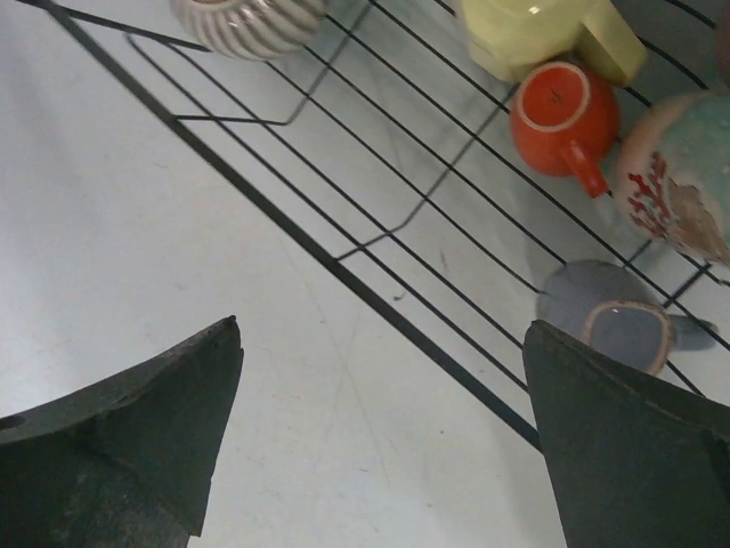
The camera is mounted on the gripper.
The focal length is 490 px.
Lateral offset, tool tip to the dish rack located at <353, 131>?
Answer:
Left: 2.3 cm
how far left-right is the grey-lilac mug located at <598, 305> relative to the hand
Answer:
Right: 11.1 cm
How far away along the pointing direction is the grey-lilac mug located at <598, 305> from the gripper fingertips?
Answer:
6.5 cm
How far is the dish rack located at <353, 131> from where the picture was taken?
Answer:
37.3 cm
